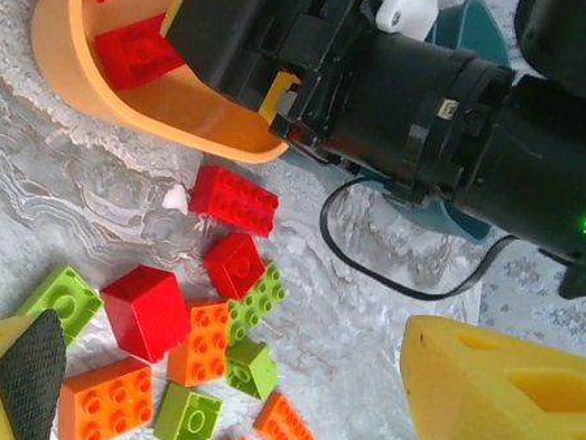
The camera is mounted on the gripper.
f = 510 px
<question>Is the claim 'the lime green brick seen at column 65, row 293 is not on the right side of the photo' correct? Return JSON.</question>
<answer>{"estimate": "yes"}</answer>
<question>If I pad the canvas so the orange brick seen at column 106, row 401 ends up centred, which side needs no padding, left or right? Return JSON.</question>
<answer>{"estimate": "right"}</answer>
